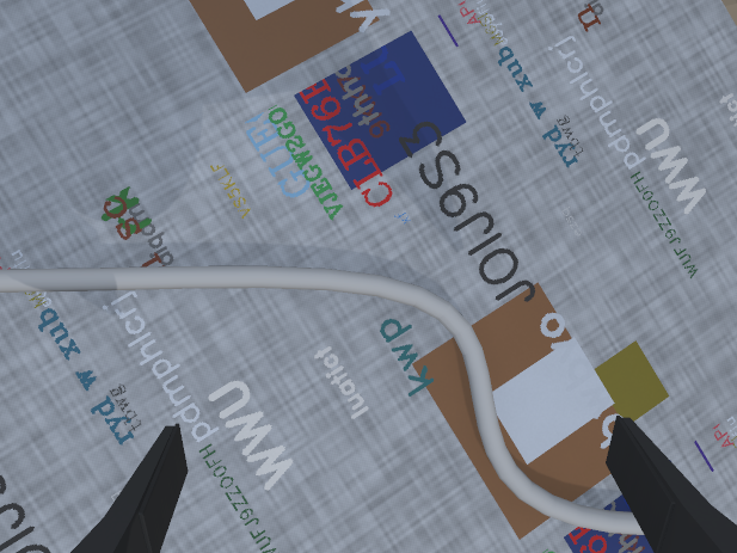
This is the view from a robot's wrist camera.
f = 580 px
Q1. What's the camera's distance to the surface at (455, 313) (mm)? Digits only.
A1. 183

Q2. Which would the camera see as farther away: the surface at (19, 426) or the surface at (636, 14)?
A2. surface at (636, 14)

Q3. please estimate depth for the surface at (521, 159)
Give it in mm. Digits only.
A3. 196

Q4. Depth of the surface at (461, 225) from the viewer (mm)? Digits only.
A4. 192

Q5. Length of the straight line joining the surface at (19, 426) and the surface at (455, 313) (mm)? Digits only.
A5. 136

Q6. Give me the depth of the surface at (379, 399). Give it in mm. Digits only.
A6. 185

